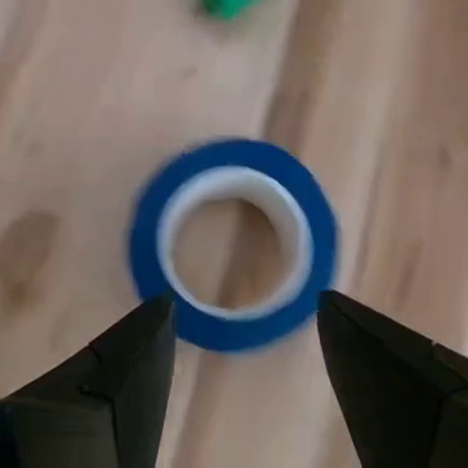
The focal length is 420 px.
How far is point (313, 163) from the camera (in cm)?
15.2
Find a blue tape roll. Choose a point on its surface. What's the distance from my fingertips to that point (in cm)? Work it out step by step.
Where the fingertips would meet: pixel (255, 305), depth ~ 10.9 cm
Blue tape roll: pixel (247, 169), depth ~ 13.5 cm
Ahead = object depth - fingertip depth = 13.5 - 10.9 = 2.6 cm
Right of the fingertips ~ 0.0 cm
Down from the fingertips ~ -3.9 cm
Straight-line distance = sqrt(ahead**2 + right**2 + down**2) = sqrt(2.6**2 + 0.0**2 + (-3.9)**2) = 4.7 cm
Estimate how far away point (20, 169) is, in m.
0.142
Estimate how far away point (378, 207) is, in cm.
15.1
